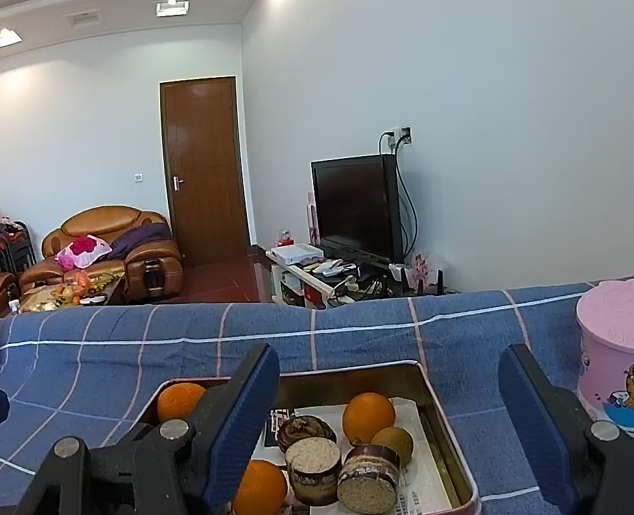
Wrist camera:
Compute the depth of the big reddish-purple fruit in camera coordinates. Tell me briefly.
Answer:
This image doesn't seem to have a big reddish-purple fruit in it.
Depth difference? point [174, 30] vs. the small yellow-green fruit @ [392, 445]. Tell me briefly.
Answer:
Point [174, 30] is more remote from the camera than the small yellow-green fruit @ [392, 445] by 12.0ft.
